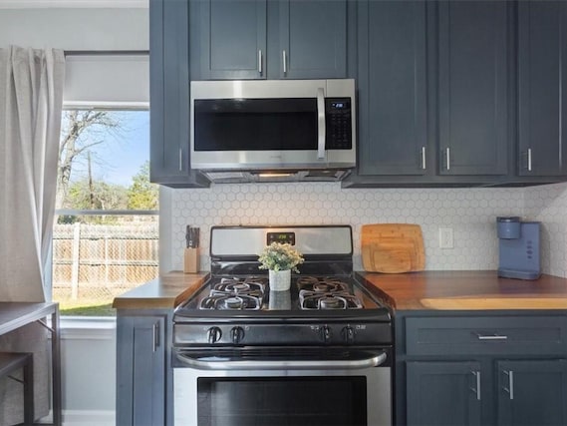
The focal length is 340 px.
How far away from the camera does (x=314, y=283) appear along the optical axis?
1.77m

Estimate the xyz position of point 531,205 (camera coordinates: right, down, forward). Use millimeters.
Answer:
(1441, -46, 1969)

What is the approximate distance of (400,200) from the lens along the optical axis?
2.03 metres

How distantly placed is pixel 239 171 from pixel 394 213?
975mm

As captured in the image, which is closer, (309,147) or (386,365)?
(386,365)

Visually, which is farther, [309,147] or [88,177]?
[88,177]

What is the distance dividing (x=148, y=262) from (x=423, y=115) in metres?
1.88

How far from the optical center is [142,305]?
1.34 metres

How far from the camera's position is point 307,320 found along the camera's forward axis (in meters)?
1.30

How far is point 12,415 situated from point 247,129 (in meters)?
2.22

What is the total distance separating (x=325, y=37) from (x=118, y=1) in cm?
137

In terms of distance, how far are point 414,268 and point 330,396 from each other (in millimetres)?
1008

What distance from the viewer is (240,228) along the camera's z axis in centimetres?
196

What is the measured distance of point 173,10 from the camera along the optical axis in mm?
1685

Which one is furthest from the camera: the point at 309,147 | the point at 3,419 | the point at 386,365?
the point at 3,419

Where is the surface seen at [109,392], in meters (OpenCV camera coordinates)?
(-1.12, 1.15, 2.14)

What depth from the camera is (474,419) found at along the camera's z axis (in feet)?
4.37

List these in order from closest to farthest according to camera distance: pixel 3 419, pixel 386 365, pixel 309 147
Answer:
pixel 386 365 → pixel 309 147 → pixel 3 419

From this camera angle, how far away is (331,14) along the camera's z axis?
5.55 ft

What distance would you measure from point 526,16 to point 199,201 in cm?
199

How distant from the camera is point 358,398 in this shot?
4.24ft

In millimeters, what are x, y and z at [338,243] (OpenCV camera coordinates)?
(320, 181, 1969)

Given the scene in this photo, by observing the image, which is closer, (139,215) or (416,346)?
(416,346)
